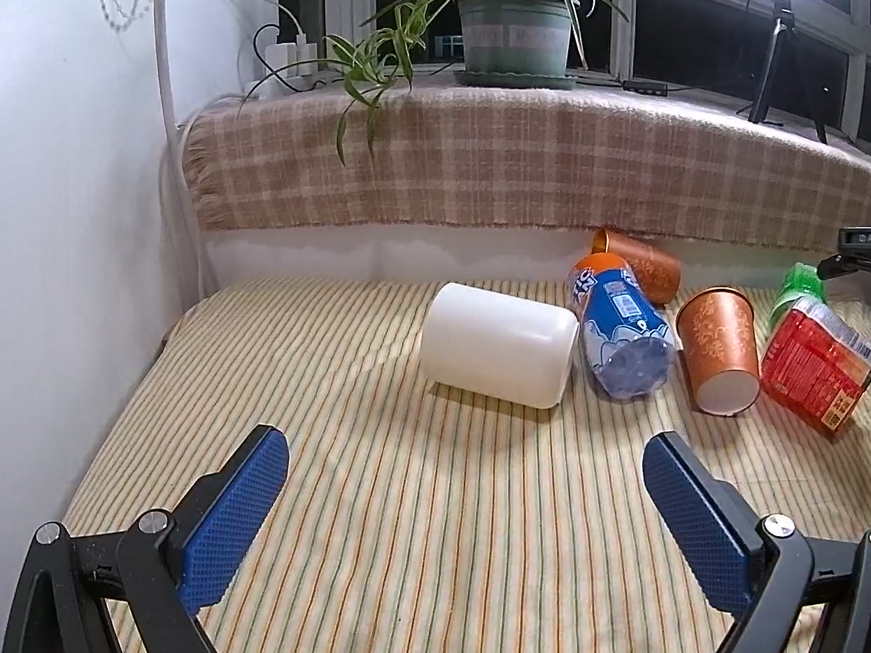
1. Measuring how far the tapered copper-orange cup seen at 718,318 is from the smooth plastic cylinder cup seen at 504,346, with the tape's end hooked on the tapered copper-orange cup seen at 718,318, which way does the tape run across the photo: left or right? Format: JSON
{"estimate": "left"}
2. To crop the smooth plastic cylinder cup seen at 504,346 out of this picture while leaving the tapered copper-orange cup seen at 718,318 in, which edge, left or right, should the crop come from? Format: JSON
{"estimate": "left"}
